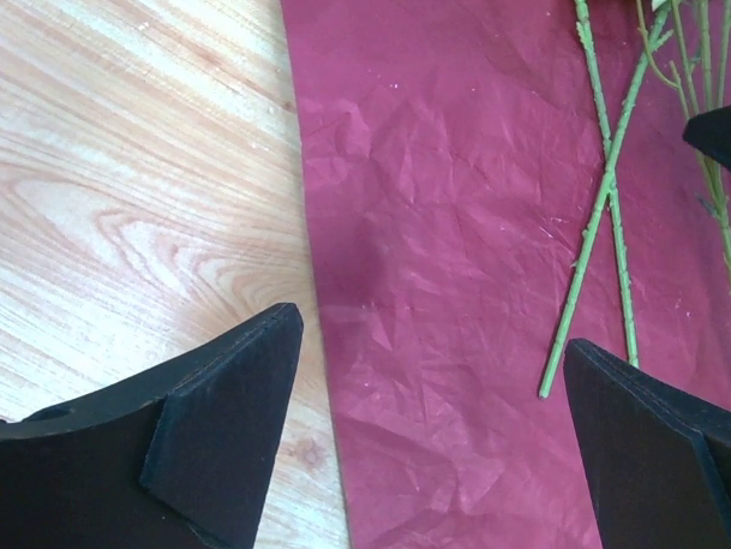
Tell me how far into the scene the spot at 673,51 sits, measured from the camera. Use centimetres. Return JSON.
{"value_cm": 29.7}
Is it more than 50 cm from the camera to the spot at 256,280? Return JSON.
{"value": false}
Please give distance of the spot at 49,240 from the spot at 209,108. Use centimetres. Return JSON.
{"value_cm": 8.2}
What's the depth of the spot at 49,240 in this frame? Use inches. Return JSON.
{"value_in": 8.5}
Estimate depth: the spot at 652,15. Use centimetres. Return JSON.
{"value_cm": 29.1}
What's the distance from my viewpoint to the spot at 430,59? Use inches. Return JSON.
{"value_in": 10.0}
